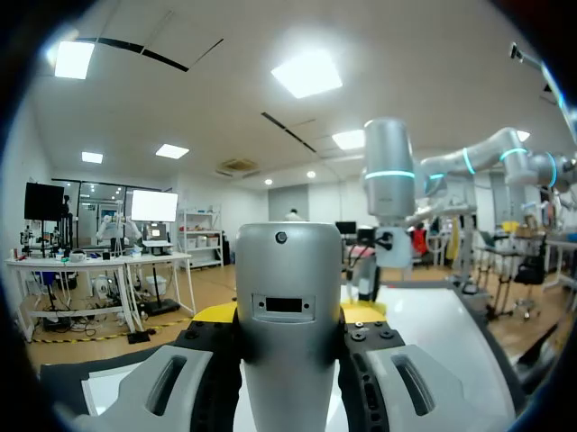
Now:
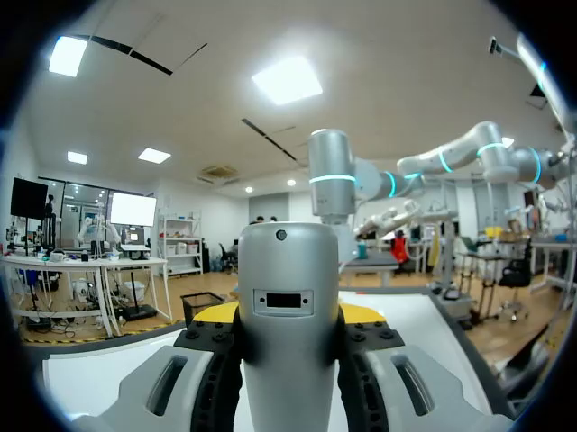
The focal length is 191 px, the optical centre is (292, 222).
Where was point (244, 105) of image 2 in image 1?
[264, 99]
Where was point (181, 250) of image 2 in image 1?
[201, 243]
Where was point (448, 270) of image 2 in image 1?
[466, 264]
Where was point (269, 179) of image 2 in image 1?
[288, 171]
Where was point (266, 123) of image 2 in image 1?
[286, 116]
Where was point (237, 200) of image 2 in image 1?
[257, 192]
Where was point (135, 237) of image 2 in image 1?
[157, 232]
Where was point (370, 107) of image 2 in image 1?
[389, 100]
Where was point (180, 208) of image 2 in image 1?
[200, 202]
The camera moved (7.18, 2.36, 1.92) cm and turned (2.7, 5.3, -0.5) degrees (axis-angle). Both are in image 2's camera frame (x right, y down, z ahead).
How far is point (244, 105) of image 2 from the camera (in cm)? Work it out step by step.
Match in image 1: (264, 99)
Lens distortion: too large to triangulate
Depth by eye ≈ 205.2 cm
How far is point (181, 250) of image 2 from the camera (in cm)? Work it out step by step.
Match in image 1: (201, 243)
Lens distortion: too large to triangulate
Depth by eye ≈ 424.1 cm
